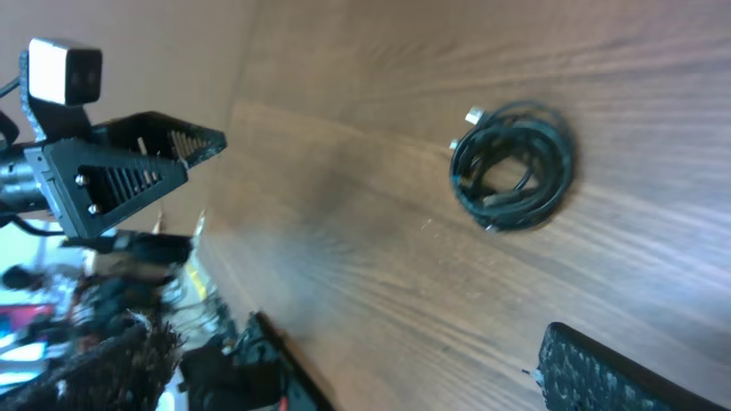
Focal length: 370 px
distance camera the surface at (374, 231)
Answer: 0.483 metres
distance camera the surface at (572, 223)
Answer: 0.309 metres
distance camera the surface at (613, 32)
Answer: 0.308 metres
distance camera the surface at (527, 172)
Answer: 0.344 metres
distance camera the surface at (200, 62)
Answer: 0.875 metres
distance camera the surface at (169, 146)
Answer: 0.351 metres
